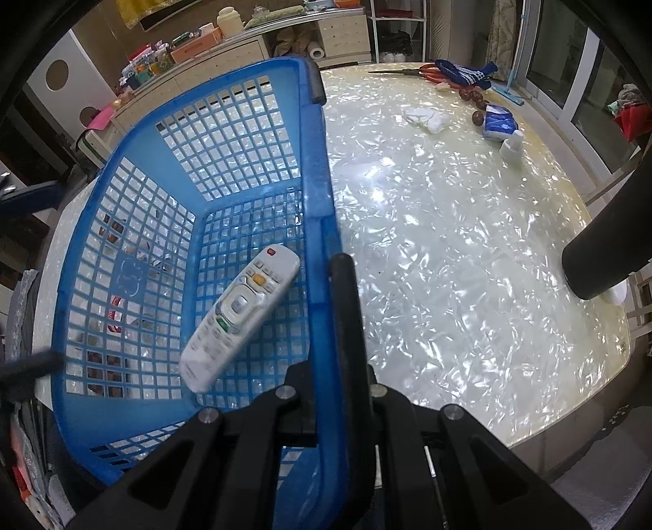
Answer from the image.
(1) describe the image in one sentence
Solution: A black gripper is at a blue plastic basket with a white remote control inside, next to a table with a shiny, crinkled clear covering.
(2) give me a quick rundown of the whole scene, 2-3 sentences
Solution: A blue mesh-sided basket holding a white remote fills the left side, with black gripper parts in front of it. To the right is a pale table with a shiny clear cover and a few small items at its far edge, including scissors and a blue and white packet. Behind are a cluttered counter with bottles and jars, a shelf rack and glass doors.
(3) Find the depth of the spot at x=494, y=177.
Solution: 22 cm
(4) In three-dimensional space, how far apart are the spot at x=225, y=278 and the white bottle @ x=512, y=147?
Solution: 36 cm
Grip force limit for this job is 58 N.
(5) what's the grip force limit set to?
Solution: 58 N
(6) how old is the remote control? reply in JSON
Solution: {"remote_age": null, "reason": "age can't be told from the photo"}
